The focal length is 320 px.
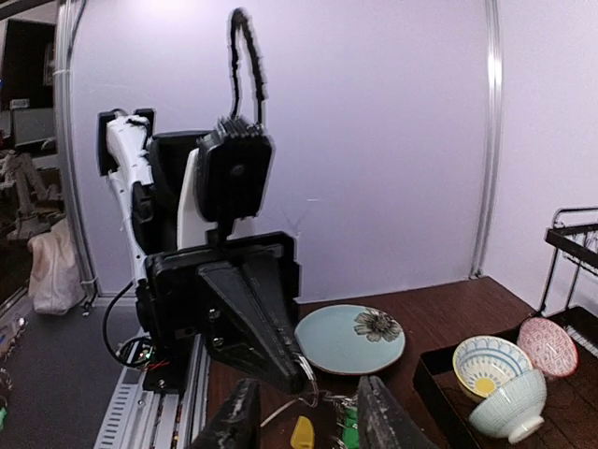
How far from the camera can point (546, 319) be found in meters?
0.406

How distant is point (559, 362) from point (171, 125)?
830 mm

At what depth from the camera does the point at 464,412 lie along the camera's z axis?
34.9 centimetres

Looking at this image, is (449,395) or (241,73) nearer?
(449,395)

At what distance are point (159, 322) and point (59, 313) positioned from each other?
602 millimetres

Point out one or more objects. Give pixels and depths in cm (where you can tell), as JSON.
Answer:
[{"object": "hanging yellow tag", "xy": [302, 432]}, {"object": "pale blue plate", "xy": [348, 340], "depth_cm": 53.3}]

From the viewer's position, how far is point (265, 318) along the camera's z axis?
15.2 cm

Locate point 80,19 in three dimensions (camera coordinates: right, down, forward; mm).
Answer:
(-479, -436, 468)

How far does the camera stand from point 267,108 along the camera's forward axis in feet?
2.014

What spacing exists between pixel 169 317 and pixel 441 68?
74.6 centimetres

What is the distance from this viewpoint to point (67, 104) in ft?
1.702

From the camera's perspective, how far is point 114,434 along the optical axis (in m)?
0.311

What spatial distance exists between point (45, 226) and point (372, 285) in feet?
4.120

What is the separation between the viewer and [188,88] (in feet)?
1.862

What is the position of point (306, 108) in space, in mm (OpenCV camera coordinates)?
(6, -235, 628)

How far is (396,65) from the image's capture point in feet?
2.046

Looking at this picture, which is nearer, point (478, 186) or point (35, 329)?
point (35, 329)

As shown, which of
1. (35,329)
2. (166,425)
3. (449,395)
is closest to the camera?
(166,425)
